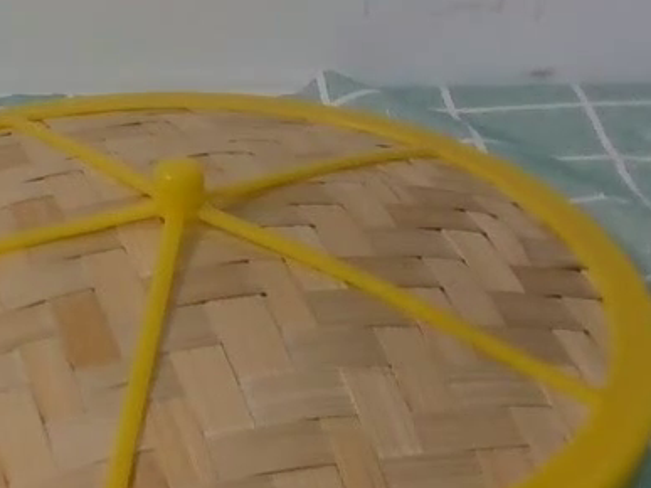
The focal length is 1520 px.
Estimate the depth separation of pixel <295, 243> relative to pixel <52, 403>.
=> 0.068 m
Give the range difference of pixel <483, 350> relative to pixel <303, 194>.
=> -0.063 m
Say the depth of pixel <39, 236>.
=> 0.414 m
